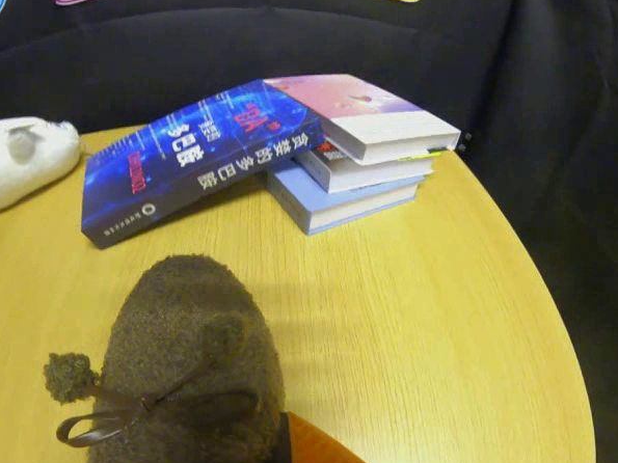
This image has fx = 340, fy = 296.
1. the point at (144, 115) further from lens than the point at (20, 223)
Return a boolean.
true
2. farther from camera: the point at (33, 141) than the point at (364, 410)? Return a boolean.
true
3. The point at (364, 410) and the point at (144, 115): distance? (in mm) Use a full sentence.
The distance separating the point at (364, 410) and the point at (144, 115) is roughly 667 mm.
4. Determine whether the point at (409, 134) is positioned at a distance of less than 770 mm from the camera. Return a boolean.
true
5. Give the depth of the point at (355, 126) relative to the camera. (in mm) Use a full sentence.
Along the camera's viewing axis, the point at (355, 126) is 345 mm out.
